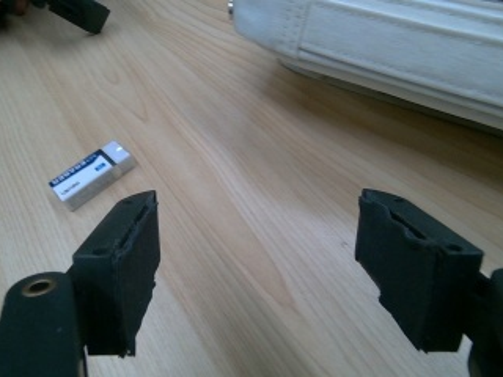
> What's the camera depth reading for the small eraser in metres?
0.180
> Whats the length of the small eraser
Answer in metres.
0.042
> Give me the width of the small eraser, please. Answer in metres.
0.020
